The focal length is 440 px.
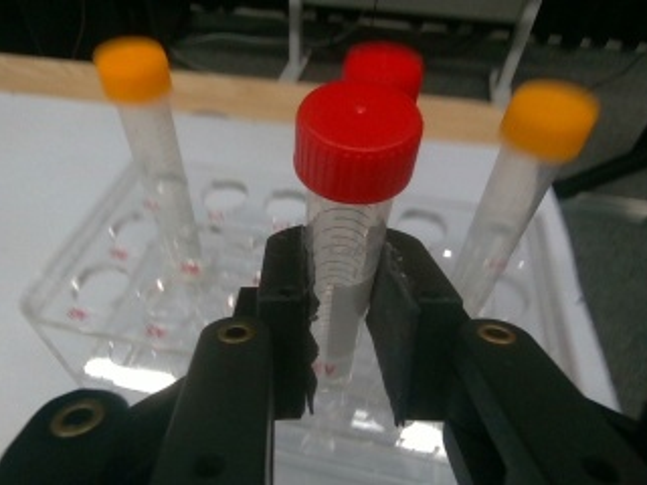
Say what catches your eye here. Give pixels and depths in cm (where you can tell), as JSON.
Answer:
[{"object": "red cap", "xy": [358, 142], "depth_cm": 6.2}, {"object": "clear plastic rack", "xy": [122, 304]}]

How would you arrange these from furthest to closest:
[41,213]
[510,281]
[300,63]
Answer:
1. [300,63]
2. [41,213]
3. [510,281]

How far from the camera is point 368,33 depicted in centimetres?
189.5

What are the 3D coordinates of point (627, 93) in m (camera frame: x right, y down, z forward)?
(1.092, -0.535, 1.642)

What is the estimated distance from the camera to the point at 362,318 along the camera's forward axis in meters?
0.099

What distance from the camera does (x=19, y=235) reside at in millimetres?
235

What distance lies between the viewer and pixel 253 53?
176.9 cm

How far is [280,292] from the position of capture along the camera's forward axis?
7.6 cm

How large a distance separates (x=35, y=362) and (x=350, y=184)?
0.622ft

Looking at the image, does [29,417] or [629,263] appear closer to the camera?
[29,417]

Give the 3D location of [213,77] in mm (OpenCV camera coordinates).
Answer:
(-103, -153, 402)

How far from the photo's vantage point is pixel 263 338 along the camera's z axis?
0.223 feet

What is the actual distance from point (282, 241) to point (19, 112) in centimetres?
33.2

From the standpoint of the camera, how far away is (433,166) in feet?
0.963

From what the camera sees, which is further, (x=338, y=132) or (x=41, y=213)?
(x=41, y=213)

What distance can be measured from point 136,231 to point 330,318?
8.8 cm

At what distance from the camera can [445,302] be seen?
0.074m

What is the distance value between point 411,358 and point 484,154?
0.258m
